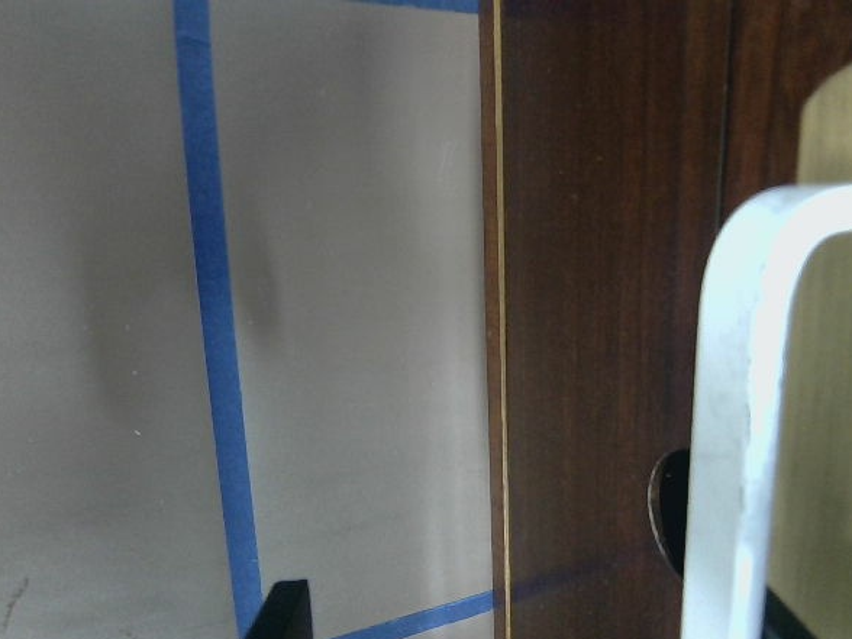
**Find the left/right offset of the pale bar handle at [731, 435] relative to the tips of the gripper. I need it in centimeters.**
3.0 cm to the right

